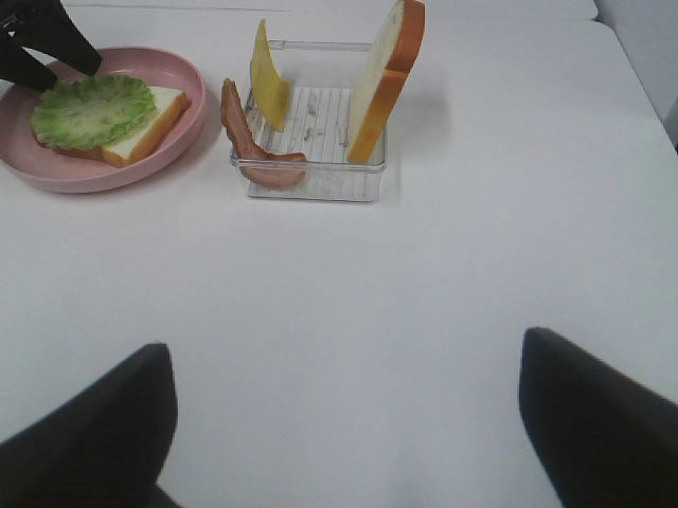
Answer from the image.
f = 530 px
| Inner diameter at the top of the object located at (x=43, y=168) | 19.4 cm |
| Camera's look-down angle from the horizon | 53° |
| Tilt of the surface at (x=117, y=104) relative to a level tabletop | 2° |
